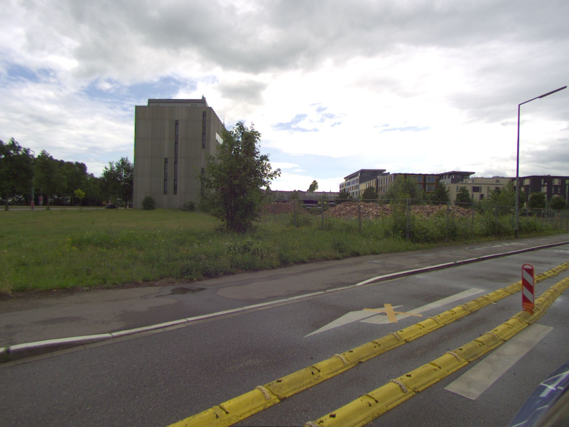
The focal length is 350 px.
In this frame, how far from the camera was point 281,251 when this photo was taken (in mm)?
9350

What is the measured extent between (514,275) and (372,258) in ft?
11.6

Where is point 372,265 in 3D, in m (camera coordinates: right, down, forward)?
(2.37, 1.36, 9.64)

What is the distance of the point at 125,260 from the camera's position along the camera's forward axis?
786cm

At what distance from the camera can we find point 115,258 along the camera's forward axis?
28.8ft

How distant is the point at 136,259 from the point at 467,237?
1671cm

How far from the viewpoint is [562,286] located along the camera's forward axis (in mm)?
7610

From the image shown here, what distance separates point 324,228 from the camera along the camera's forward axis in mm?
20853

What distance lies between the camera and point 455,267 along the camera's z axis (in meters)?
10.4

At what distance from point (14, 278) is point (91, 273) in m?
1.24

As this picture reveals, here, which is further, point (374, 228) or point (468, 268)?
point (374, 228)

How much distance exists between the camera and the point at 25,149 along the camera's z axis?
51630mm

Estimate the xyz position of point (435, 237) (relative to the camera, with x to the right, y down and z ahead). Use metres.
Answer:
(6.87, 1.05, 16.49)

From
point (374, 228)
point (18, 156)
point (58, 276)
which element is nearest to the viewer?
point (58, 276)

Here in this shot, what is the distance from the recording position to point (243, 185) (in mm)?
16252

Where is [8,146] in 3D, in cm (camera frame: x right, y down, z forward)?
(-4013, -933, 4940)

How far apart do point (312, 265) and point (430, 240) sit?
878 centimetres

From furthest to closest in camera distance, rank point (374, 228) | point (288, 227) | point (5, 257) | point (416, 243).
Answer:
point (288, 227)
point (374, 228)
point (416, 243)
point (5, 257)

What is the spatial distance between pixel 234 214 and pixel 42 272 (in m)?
10.3

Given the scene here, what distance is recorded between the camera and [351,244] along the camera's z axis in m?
14.0

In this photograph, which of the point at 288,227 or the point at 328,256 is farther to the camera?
the point at 288,227

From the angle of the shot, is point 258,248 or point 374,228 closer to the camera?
point 258,248

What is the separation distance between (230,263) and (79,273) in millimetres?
3173
